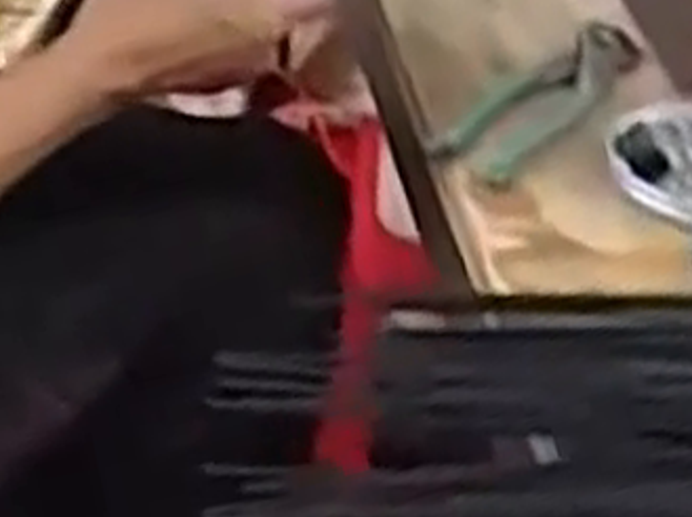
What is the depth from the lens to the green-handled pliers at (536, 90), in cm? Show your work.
Opposite edges: (470, 170), (629, 34)
Physical size across the line of sight ≈ 9.9 cm
Size in pixels = √((629 - 470)² + (170 - 34)²) = 209 px
Focal length ≈ 1670 px
Distance from the camera = focal length × physical size / size in pixels = 1670 × 9.9 / 209 = 79.1 cm
